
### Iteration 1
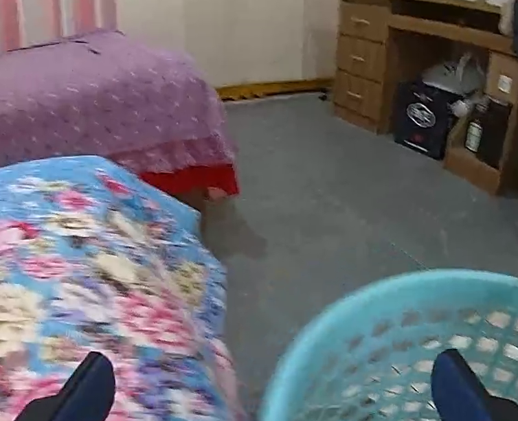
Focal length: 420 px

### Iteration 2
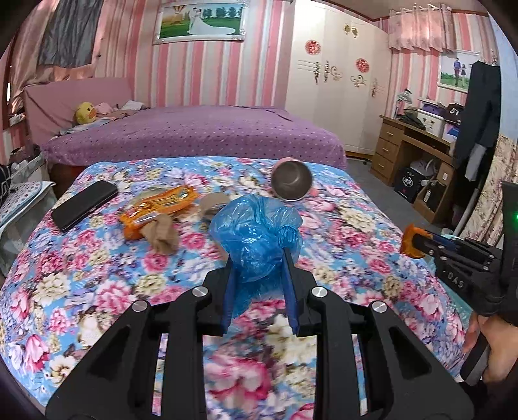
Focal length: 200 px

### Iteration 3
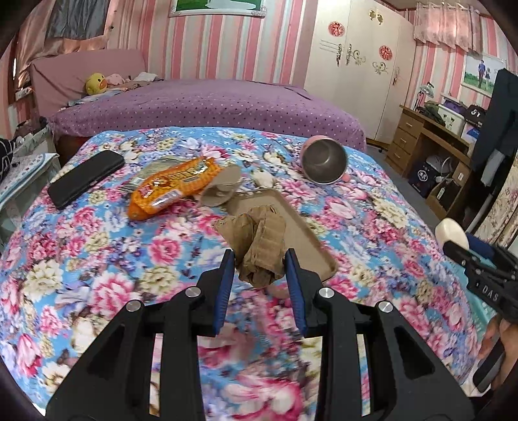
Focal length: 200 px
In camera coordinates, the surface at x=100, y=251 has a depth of sixteen centimetres.
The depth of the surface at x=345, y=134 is ninety-six centimetres.
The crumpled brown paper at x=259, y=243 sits eleven centimetres from the camera.
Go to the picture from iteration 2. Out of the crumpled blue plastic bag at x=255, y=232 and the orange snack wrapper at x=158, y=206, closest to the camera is the crumpled blue plastic bag.
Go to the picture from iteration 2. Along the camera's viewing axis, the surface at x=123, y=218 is twenty-two centimetres out.
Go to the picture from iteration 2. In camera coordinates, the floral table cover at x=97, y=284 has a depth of seventeen centimetres.
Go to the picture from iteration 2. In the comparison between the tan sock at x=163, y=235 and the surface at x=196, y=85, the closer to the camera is the tan sock at x=163, y=235.
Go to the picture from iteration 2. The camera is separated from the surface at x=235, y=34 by two hundred three centimetres.
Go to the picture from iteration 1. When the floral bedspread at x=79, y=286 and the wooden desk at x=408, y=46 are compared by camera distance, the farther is the wooden desk.
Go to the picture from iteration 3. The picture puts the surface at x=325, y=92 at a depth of two hundred two centimetres.
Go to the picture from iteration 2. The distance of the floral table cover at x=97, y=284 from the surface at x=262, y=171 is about thirty-nine centimetres.
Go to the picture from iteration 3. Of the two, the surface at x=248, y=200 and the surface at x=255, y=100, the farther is the surface at x=255, y=100.
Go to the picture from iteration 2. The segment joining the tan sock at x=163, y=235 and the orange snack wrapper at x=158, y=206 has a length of eight centimetres.
